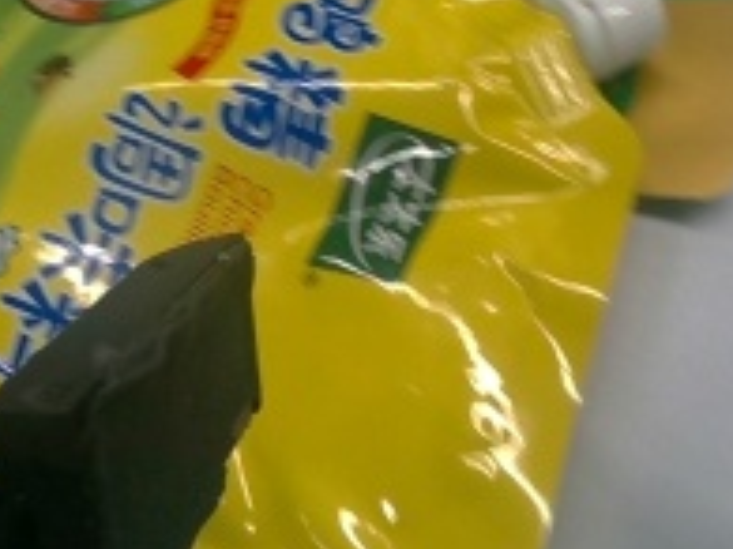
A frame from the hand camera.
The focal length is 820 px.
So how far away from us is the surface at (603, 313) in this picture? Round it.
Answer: 6 inches
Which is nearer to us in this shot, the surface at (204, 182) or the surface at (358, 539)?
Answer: the surface at (358, 539)
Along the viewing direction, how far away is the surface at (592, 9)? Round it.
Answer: 7 inches
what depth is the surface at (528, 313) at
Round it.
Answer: 6 inches
